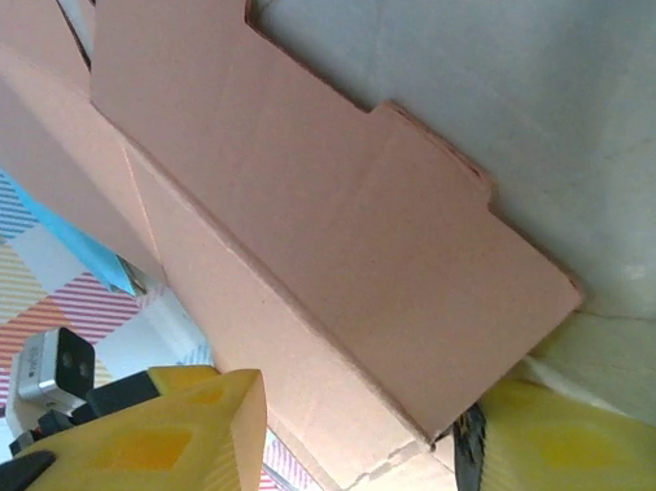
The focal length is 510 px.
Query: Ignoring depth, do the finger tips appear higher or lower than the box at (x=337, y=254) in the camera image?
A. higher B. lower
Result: B
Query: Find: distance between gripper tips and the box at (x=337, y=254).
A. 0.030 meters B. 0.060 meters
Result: A
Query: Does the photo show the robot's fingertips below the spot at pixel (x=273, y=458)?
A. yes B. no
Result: B
